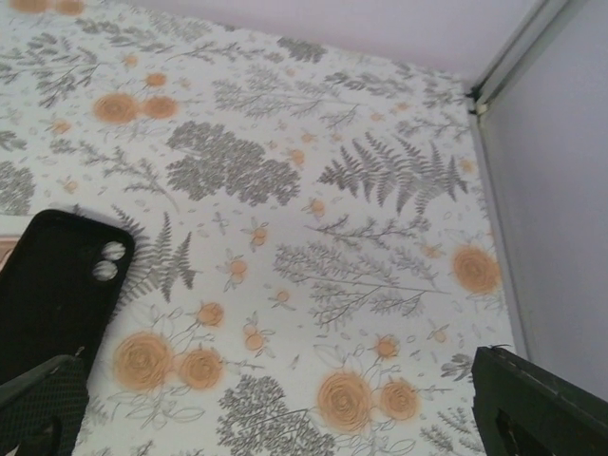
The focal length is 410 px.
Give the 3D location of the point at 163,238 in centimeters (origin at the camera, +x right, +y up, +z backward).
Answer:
(-11.3, -0.9, -32.1)

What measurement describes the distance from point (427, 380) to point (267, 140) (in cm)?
25.2

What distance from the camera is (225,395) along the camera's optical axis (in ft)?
0.905

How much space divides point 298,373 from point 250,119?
0.807 feet

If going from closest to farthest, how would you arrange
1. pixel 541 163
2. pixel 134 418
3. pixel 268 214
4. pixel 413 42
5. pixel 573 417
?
pixel 573 417 < pixel 134 418 < pixel 268 214 < pixel 541 163 < pixel 413 42

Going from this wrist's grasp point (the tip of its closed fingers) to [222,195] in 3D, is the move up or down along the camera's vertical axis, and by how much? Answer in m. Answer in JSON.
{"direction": "up", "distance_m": 0.063}

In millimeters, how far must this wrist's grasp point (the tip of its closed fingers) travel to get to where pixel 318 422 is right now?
212

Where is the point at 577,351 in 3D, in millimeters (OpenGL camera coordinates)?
(222, -101, -347)

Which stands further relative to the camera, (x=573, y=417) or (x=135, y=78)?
(x=135, y=78)

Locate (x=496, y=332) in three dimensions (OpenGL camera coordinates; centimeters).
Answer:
(15.9, -8.7, -34.9)

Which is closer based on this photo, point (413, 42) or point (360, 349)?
point (360, 349)

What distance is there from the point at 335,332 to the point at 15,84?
0.368 m

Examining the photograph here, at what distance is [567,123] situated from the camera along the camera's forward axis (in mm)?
400

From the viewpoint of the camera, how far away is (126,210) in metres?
0.325

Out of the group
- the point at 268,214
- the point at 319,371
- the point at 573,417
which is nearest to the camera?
the point at 573,417

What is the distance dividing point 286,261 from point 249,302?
4.7 centimetres

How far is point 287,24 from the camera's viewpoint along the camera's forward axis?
475mm

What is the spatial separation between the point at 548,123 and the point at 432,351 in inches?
10.44

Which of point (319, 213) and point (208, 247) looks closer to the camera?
point (208, 247)

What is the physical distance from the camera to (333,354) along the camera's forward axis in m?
0.308

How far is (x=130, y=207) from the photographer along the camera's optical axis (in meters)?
0.327

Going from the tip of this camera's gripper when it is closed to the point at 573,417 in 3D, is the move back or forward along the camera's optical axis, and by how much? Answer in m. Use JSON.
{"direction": "back", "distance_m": 0.029}

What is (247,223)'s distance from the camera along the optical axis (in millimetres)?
346

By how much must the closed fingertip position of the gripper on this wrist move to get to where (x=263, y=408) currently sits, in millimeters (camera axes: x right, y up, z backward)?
(-23, -89, -183)

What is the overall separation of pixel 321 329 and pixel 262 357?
5.1 cm

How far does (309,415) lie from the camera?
0.282 m

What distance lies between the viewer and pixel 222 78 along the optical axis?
0.424 m
